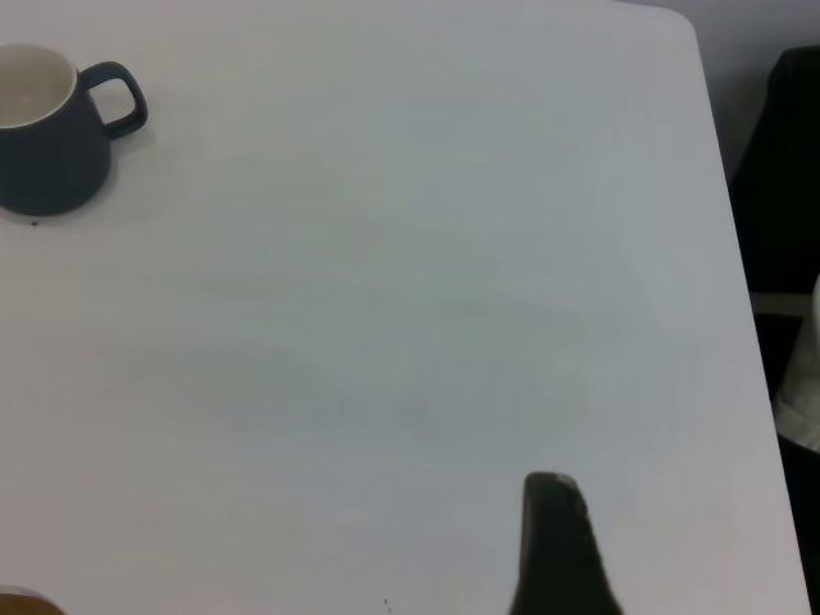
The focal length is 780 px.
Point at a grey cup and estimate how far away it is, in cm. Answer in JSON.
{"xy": [50, 128], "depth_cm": 48.3}
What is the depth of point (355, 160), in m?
0.591
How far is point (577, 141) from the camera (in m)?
0.622
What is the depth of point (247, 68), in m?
0.629
